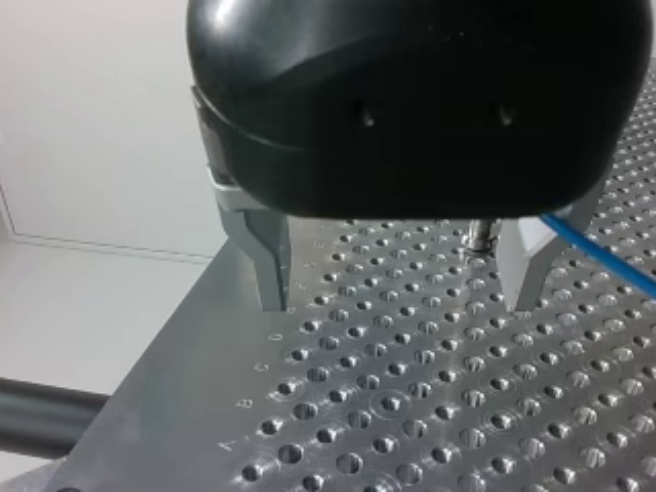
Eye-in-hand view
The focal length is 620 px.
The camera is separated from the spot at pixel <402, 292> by 29.4 cm.
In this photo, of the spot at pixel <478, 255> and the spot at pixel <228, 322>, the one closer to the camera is the spot at pixel <228, 322>.
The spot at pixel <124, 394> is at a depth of 23.4 cm.
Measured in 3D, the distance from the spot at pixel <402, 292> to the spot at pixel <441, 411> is 7.8 cm.
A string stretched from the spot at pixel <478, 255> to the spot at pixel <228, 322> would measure 13.5 cm.
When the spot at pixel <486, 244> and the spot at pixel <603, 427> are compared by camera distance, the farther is the spot at pixel <486, 244>.
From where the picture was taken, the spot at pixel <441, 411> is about 22.6 cm away.
